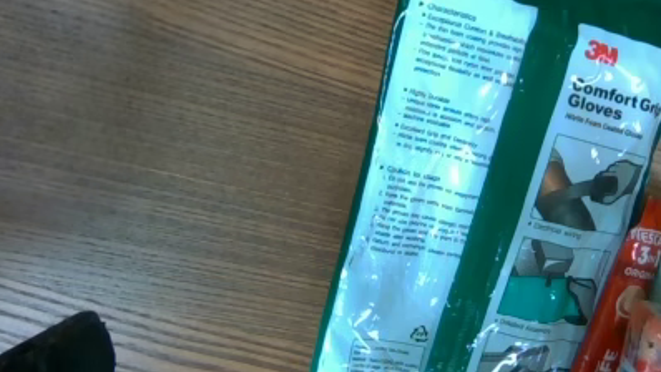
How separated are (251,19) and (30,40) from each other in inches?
3.47

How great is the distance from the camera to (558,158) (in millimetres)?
224

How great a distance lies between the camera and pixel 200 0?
0.737 ft

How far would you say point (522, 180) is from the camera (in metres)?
0.226

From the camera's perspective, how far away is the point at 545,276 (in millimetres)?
238

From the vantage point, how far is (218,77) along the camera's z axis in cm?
23.2

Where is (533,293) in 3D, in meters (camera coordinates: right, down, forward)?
(0.093, 0.049, 0.240)

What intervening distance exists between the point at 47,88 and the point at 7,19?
0.030 meters

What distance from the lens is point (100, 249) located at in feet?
0.816

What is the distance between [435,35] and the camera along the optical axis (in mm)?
214

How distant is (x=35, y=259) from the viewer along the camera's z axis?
0.818 ft

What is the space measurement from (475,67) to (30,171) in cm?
19.1

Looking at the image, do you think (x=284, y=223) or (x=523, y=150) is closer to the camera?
(x=523, y=150)

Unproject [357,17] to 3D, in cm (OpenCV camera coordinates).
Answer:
(1.2, -7.2, 22.7)

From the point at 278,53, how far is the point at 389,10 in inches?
2.01

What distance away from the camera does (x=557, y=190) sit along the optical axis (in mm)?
227

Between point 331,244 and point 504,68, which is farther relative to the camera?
point 331,244

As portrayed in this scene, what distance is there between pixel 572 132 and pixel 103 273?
21.3cm

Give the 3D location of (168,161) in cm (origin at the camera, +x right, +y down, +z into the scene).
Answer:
(-6.8, -1.1, 24.0)

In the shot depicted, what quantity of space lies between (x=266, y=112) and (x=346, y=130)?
35 millimetres
